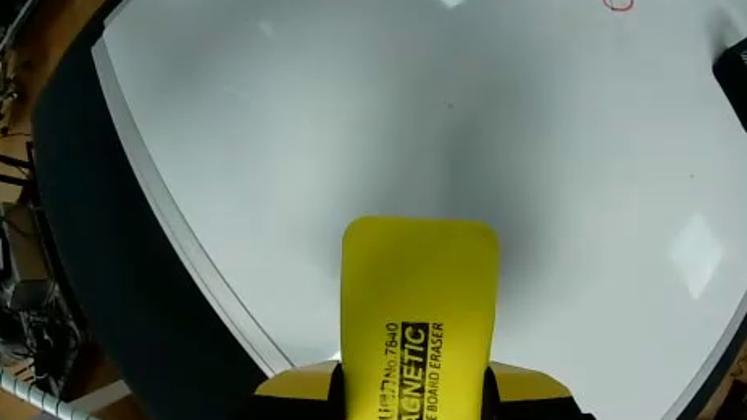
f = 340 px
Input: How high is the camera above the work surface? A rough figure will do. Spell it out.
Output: seventeen centimetres
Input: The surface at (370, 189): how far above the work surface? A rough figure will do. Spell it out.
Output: zero centimetres
